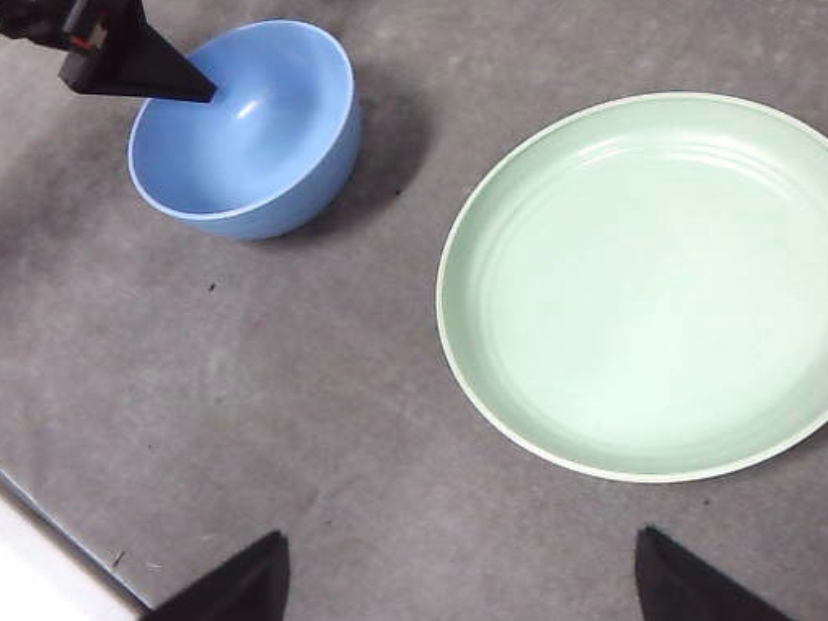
gripper translation to the white floor strip seen at [8, 592] ... left by 23.5 cm / down by 17.0 cm / forward by 21.3 cm
